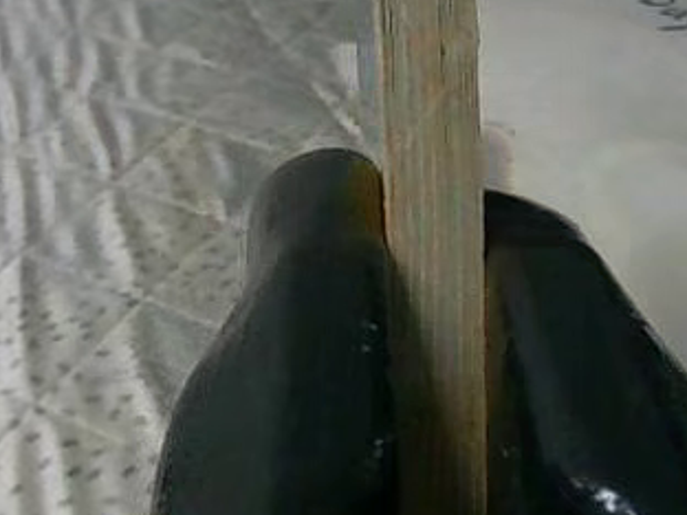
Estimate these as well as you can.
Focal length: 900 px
Operator: what's the gap in depth from the book at x=419, y=75 to the spot at pixel x=91, y=249
Roughly is fine.
Robot: 54 centimetres
Operator: As seen in the photo, which lies farther from the camera: the spot at pixel x=71, y=300 or the spot at pixel x=454, y=238?
Robot: The spot at pixel x=71, y=300
Operator: Can you tell if the spot at pixel x=84, y=414 is closer to the camera than the spot at pixel x=199, y=392?
Robot: Nope
